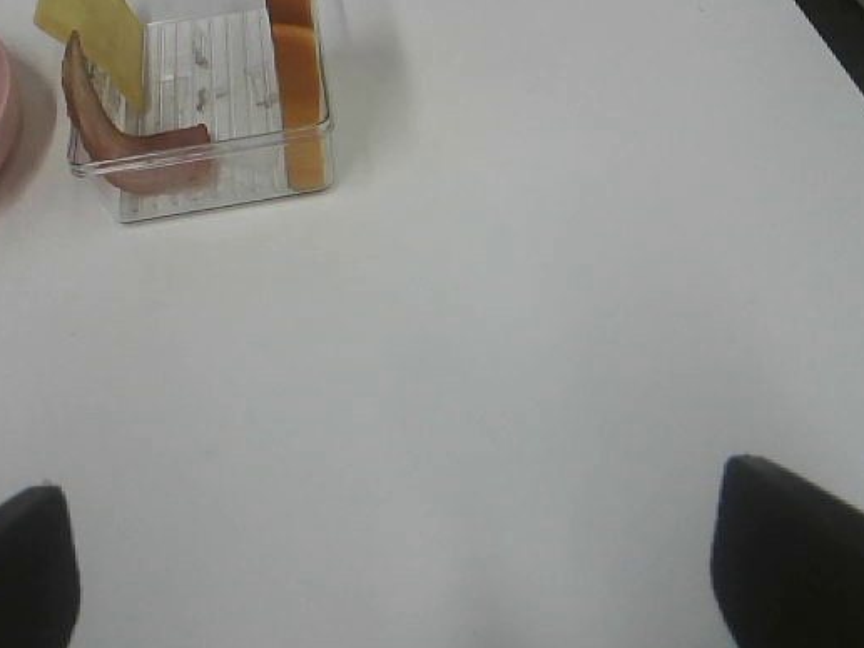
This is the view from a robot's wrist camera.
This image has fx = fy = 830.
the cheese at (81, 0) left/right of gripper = left
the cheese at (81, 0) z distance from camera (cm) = 47
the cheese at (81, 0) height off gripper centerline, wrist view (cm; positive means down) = -7
